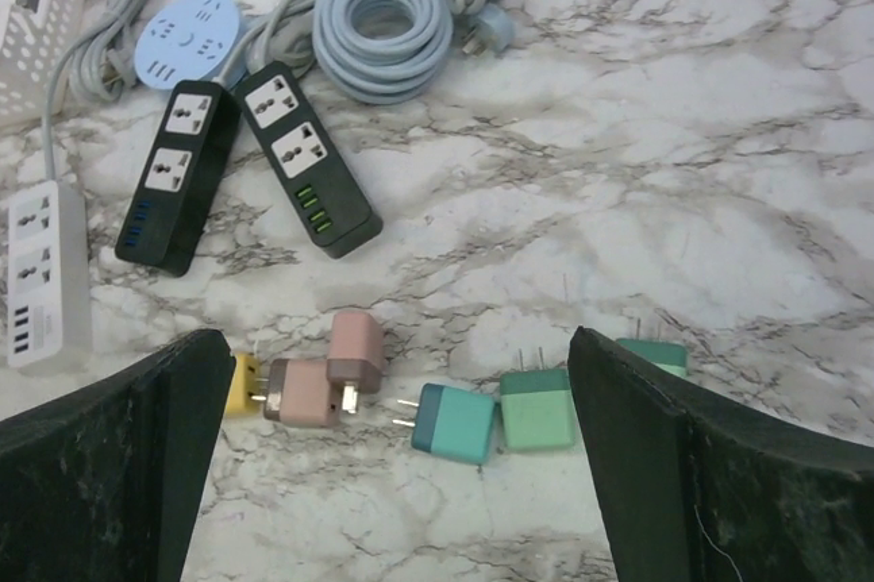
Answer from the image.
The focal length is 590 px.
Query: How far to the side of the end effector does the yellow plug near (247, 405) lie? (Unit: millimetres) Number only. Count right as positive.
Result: -108
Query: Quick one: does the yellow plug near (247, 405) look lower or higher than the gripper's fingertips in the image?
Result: lower
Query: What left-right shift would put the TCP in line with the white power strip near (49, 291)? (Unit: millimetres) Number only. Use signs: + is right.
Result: -281
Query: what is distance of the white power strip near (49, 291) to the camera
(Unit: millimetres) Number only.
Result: 453
